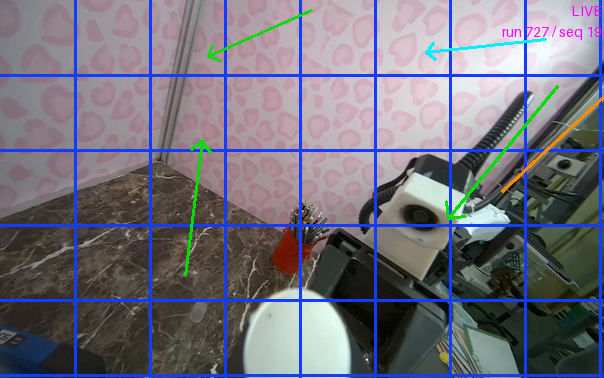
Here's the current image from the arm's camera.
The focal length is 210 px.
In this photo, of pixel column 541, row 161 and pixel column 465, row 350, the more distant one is pixel column 465, row 350.
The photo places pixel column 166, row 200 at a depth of 0.616 m.
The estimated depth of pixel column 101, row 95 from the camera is 0.495 m.
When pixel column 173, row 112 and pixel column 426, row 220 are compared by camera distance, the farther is pixel column 173, row 112.
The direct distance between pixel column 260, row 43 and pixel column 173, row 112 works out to 0.356 m.
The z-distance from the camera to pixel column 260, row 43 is 0.622 m.
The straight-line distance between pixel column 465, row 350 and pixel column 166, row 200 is 1.003 m.
